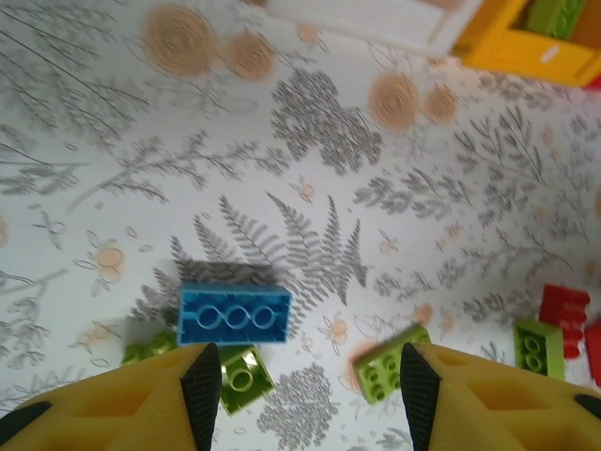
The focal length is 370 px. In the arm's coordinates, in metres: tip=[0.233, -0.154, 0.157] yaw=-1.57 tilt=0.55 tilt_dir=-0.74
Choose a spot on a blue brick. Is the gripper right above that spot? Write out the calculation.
Blue brick: at (235, 315)
Spot straight below the gripper: (220, 269)
Offset right in the image ≈ 0.005 m
Offset up in the image ≈ -0.024 m
Image right, in the arm's axes = (cos(yaw), sin(yaw)) = (cos(-1.57), sin(-1.57)) = (0.001, -1.000)
Image up, in the arm's axes = (-sin(yaw), cos(yaw)) = (1.000, 0.001)
Move = offset right × image right + offset up × image up = 0.005 × (0.001, -1.000) + (-0.024) × (1.000, 0.001) = (-0.024, -0.005) m
Goal = tip + move = (0.233, -0.154) + (-0.024, -0.005) = (0.209, -0.159) m
Length of the move = √((-0.024)² + (-0.005)²) = 0.025 m
Lined up (within 0.02 m)? 0.025 ≥ 0.02, so no
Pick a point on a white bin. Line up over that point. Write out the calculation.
White bin: at (376, 19)
Spot straight below the gripper: (220, 269)
Offset right in the image ≈ 0.087 m
Offset up in the image ≈ 0.148 m
Image right, in the arm's axes = (cos(yaw), sin(yaw)) = (cos(-1.57), sin(-1.57)) = (0.001, -1.000)
Image up, in the arm's axes = (-sin(yaw), cos(yaw)) = (1.000, 0.001)
Move = offset right × image right + offset up × image up = 0.087 × (0.001, -1.000) + 0.148 × (1.000, 0.001) = (0.148, -0.087) m
Goal = tip + move = (0.233, -0.154) + (0.148, -0.087) = (0.381, -0.241) m
Length of the move = √(0.148² + (-0.087)²) = 0.172 m
Lined up already (within 0.02 m)? 0.172 ≥ 0.02, so no
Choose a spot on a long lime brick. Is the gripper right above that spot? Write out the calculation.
Long lime brick: at (390, 362)
Spot straight below the gripper: (220, 269)
Offset right in the image ≈ 0.117 m
Offset up in the image ≈ -0.074 m
Image right, in the arm's axes = (cos(yaw), sin(yaw)) = (cos(-1.57), sin(-1.57)) = (0.001, -1.000)
Image up, in the arm's axes = (-sin(yaw), cos(yaw)) = (1.000, 0.001)
Move = offset right × image right + offset up × image up = 0.117 × (0.001, -1.000) + (-0.074) × (1.000, 0.001) = (-0.074, -0.117) m
Goal = tip + move = (0.233, -0.154) + (-0.074, -0.117) = (0.159, -0.271) m
Length of the move = √((-0.074)² + (-0.117)²) = 0.138 m
Lined up (within 0.02 m)? 0.138 ≥ 0.02, so no
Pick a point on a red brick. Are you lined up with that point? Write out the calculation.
Red brick: at (563, 307)
Spot straight below the gripper: (220, 269)
Offset right in the image ≈ 0.290 m
Offset up in the image ≈ -0.052 m
Image right, in the arm's axes = (cos(yaw), sin(yaw)) = (cos(-1.57), sin(-1.57)) = (0.001, -1.000)
Image up, in the arm's axes = (-sin(yaw), cos(yaw)) = (1.000, 0.001)
Move = offset right × image right + offset up × image up = 0.290 × (0.001, -1.000) + (-0.052) × (1.000, 0.001) = (-0.052, -0.290) m
Goal = tip + move = (0.233, -0.154) + (-0.052, -0.290) = (0.181, -0.444) m
Length of the move = √((-0.052)² + (-0.290)²) = 0.295 m
Lined up (within 0.02 m)? 0.295 ≥ 0.02, so no
